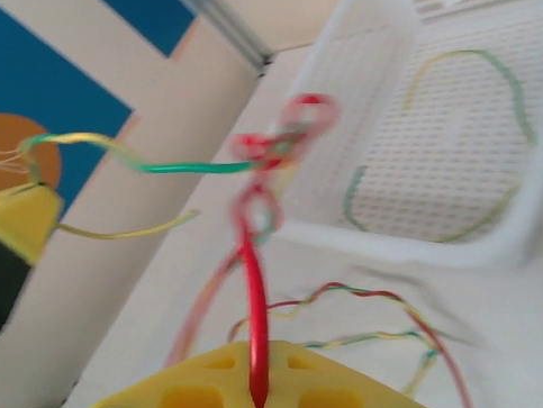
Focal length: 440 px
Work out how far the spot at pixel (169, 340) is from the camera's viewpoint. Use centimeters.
54.7
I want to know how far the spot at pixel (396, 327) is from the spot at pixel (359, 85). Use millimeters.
264
